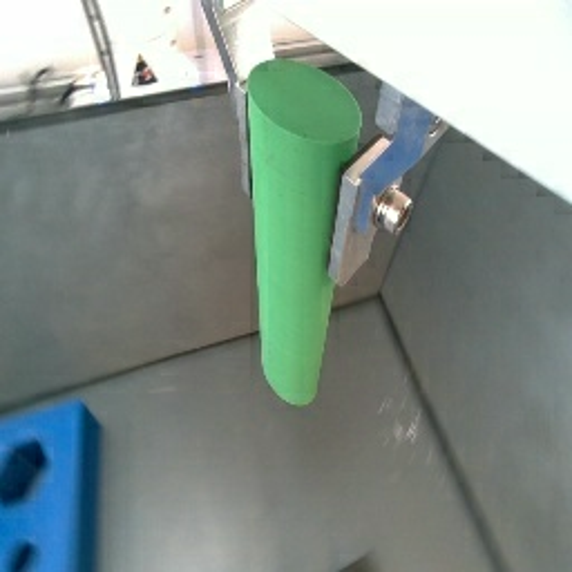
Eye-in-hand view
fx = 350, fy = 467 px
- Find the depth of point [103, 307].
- 0.382m
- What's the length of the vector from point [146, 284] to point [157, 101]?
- 0.150m
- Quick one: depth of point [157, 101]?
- 0.375m
